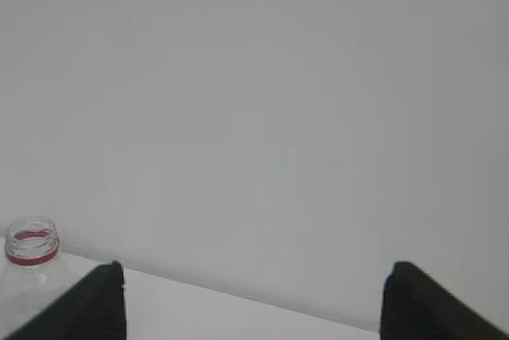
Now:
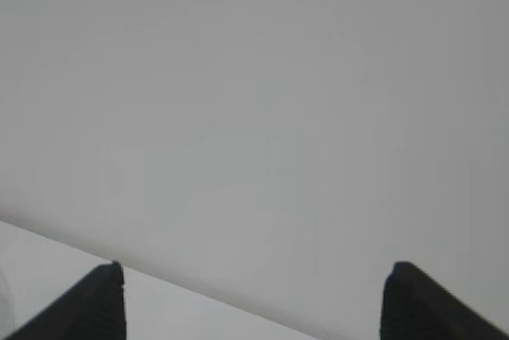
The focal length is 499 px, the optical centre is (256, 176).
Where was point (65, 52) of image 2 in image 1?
[90, 102]
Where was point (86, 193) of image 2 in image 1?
[117, 216]
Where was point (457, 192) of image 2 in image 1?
[424, 182]
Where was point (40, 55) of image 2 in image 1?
[70, 107]
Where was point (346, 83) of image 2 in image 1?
[321, 103]
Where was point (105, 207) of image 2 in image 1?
[134, 226]
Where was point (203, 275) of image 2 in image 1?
[223, 275]
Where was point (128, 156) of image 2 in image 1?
[149, 181]
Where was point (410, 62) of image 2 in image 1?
[370, 81]
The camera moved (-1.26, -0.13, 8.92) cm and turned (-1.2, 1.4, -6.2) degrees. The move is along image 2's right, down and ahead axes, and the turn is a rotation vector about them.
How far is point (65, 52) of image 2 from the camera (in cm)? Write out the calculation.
Same point in image 1: (90, 102)
Lens distortion: small
Corrected for the turn = (90, 102) rotated by (1.2, -1.4, 6.2) degrees = (85, 72)
Parallax in x = 85 - 65 = 20 px
Pixels from centre = 85 - 256 = -171 px
Depth = (focal length × move right - pixels from centre × move ahead) / parallax = (499 × (-1.26) - (-171) × 8.92) / 20 = (-628.74 - (-1525.32)) / 20 = 896.58 / 20 = 44.8 cm
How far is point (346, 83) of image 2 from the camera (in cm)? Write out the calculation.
Same point in image 1: (321, 103)
Lens distortion: small
Corrected for the turn = (321, 103) rotated by (1.2, -1.4, 6.2) degrees = (317, 99)
Parallax in x = 317 - 346 = -29 px
Pixels from centre = 317 - 256 = 61 px
Depth = (focal length × move right - pixels from centre × move ahead) / parallax = (499 × (-1.26) - 61 × 8.92) / (-29) = (-628.74 - 544.12) / (-29) = -1172.86 / (-29) = 40.4 cm
